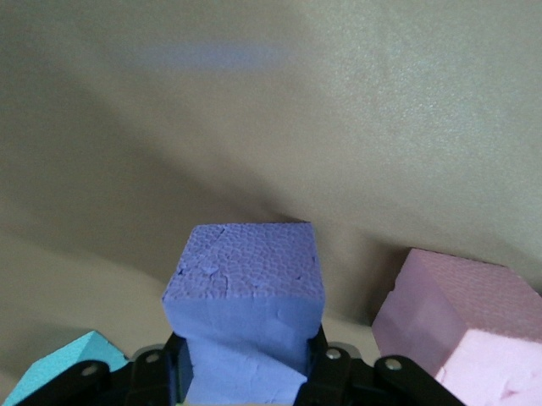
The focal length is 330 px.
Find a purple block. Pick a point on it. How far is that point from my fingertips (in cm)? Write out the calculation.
Where the fingertips would meet: at (251, 323), depth ≈ 16.4 cm
Purple block: at (246, 289), depth ≈ 12.3 cm
Forward = object depth − fingertip depth = 12.3 − 16.4 = -4.1 cm
Right of the fingertips ≈ 0.1 cm
Down from the fingertips ≈ -2.8 cm
Straight-line distance = √(forward² + right² + down²) = √((-4.1)² + 0.1² + (-2.8)²) = 5.0 cm
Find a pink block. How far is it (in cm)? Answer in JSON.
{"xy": [461, 316], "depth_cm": 13.3}
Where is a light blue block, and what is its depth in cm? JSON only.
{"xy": [93, 346], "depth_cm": 20.0}
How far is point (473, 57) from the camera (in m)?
0.14
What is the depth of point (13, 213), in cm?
16.8
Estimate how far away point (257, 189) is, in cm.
16.3
